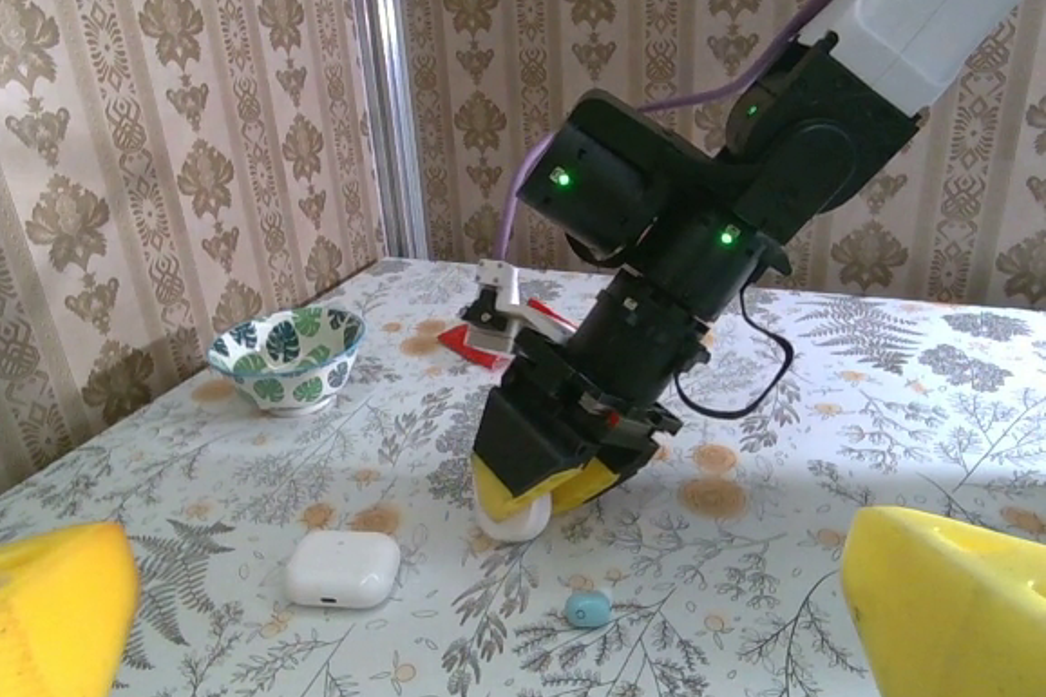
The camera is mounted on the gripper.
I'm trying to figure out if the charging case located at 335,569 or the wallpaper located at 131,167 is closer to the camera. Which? The charging case
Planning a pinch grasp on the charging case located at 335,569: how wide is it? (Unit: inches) 1.5 in
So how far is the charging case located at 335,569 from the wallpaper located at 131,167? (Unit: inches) 15.3 in
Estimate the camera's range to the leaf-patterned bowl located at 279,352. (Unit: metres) 0.600 m
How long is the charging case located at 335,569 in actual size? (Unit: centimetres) 5.8 cm
